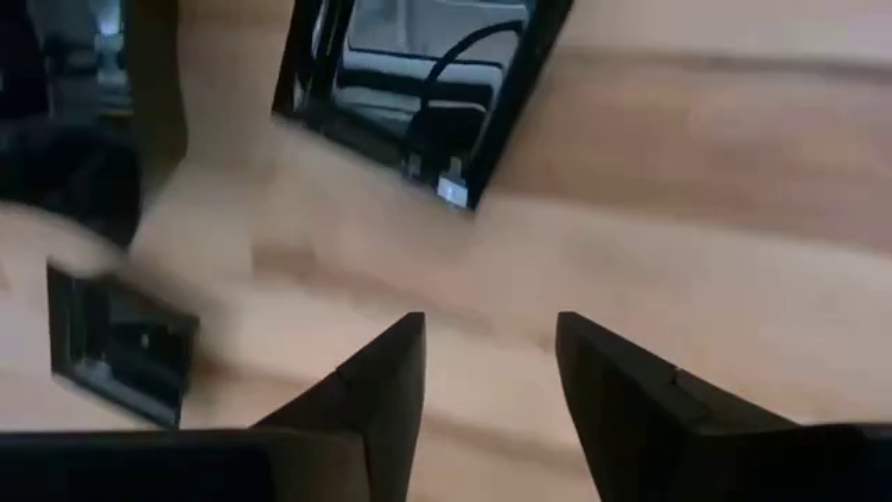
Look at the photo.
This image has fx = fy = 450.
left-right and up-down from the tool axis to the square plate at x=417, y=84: 20 mm to the left, then 55 mm up
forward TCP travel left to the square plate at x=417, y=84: 25 mm
